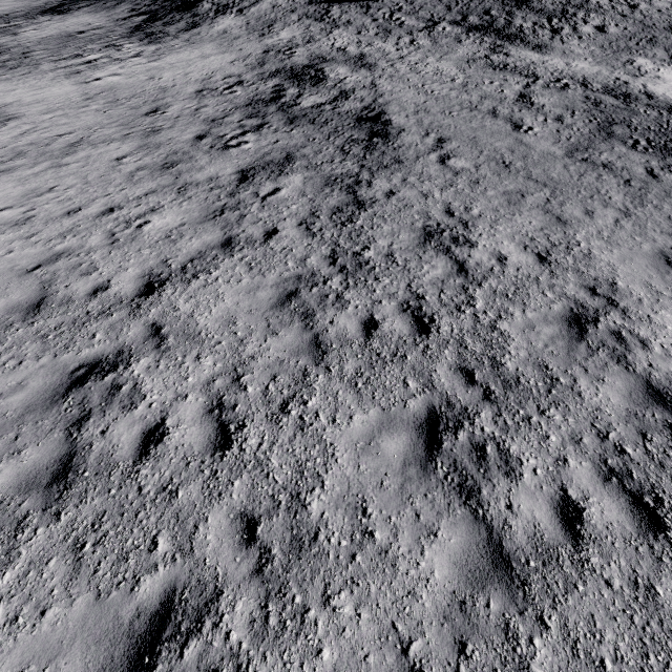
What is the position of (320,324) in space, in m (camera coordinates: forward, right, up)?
(6.61, -0.30, 0.22)

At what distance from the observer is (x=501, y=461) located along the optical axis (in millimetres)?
4809

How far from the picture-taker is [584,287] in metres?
7.53

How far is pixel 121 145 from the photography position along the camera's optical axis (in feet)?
42.7

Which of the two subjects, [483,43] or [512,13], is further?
[512,13]

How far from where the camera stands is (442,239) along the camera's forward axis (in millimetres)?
8766

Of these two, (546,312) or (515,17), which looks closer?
(546,312)

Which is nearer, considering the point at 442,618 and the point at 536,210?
the point at 442,618

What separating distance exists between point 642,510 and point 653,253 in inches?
283

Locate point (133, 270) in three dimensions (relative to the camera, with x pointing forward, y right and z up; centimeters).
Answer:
(770, -463, 150)

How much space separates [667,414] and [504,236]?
17.5 ft

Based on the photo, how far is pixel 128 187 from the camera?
10570mm

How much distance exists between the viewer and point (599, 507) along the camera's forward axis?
4.41 metres

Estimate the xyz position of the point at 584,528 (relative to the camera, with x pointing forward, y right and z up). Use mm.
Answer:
(4238, 3132, -2430)

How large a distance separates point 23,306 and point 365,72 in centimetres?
2151

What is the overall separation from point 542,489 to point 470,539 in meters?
1.27

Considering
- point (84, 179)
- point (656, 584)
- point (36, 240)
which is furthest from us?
point (84, 179)

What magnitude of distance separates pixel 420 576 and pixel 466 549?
0.66 m

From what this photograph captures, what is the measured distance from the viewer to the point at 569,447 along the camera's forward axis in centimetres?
496

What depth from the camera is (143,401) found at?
5379 mm

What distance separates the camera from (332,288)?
24.2 feet

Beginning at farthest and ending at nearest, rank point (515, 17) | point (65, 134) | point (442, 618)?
1. point (515, 17)
2. point (65, 134)
3. point (442, 618)

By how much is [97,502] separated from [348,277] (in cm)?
585
